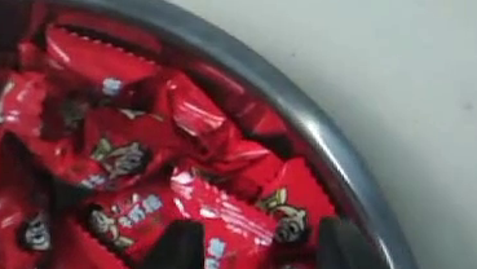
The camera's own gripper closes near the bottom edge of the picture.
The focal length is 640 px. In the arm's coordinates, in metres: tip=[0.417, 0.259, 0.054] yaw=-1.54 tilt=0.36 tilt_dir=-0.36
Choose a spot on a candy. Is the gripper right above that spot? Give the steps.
Candy: pixel (243, 245)
Spot straight below the gripper: (238, 220)
Offset right in the image ≈ 0.001 m
Offset up in the image ≈ -0.006 m
Image right, in the arm's axes = (cos(yaw), sin(yaw)) = (cos(-1.54), sin(-1.54)) = (0.031, -1.000)
Image up, in the arm's axes = (-sin(yaw), cos(yaw)) = (1.000, 0.031)
Move = offset right × image right + offset up × image up = 0.001 × (0.031, -1.000) + (-0.006) × (1.000, 0.031) = (-0.006, -0.001) m
Target = tip + move = (0.417, 0.259) + (-0.006, -0.001) = (0.411, 0.258) m
Distance to move = √((-0.006)² + (-0.001)²) = 0.006 m
Lined up (within 0.02 m)? 0.006 < 0.02, so yes
